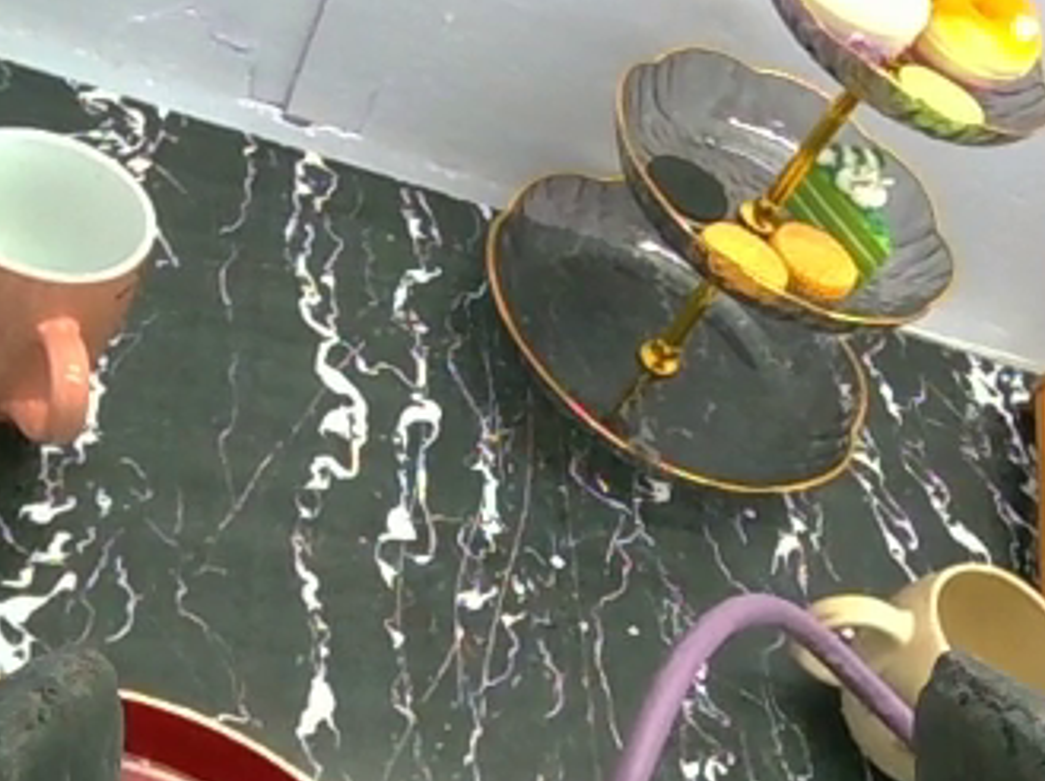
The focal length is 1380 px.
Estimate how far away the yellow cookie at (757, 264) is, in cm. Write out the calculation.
Physical size ~ 5.0 cm
Endpoints: (699, 235), (790, 281)
Apparent size = sqrt((790 - 699)**2 + (281 - 235)**2) = 102 px
Distance = focal length * physical size / apparent size = 1380 * 5.0 / 102 = 67.6 cm
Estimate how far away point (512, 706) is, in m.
0.600
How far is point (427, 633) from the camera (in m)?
0.603
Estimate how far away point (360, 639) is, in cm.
58.7
